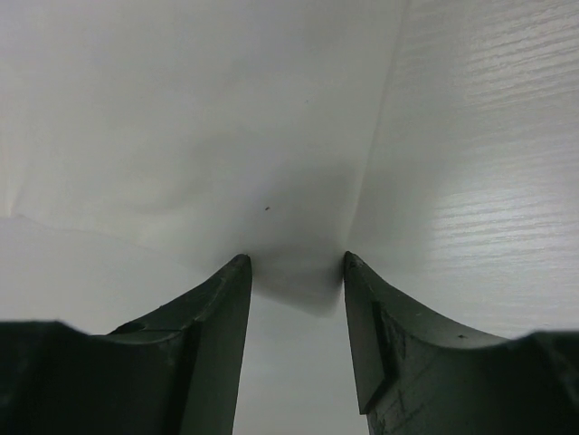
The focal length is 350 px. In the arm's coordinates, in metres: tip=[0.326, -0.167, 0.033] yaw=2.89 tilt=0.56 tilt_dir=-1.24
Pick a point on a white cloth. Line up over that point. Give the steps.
White cloth: at (303, 285)
Where the gripper would land: (306, 248)
Gap right in the picture ≈ -0.002 m
Gap up in the picture ≈ -0.021 m
Picture right, in the arm's axes = (cos(yaw), sin(yaw)) = (cos(2.89), sin(2.89)) = (-0.969, 0.249)
Picture up, in the arm's axes = (-sin(yaw), cos(yaw)) = (-0.249, -0.969)
Move = gap right × picture right + gap up × picture up = -0.002 × (-0.969, 0.249) + (-0.021) × (-0.249, -0.969) = (0.007, 0.020) m
New position = tip + move = (0.326, -0.167) + (0.007, 0.020) = (0.333, -0.147) m
Distance to move = √(0.007² + 0.020²) = 0.021 m
Lined up already (within 0.02 m)? 0.021 ≥ 0.02, so no
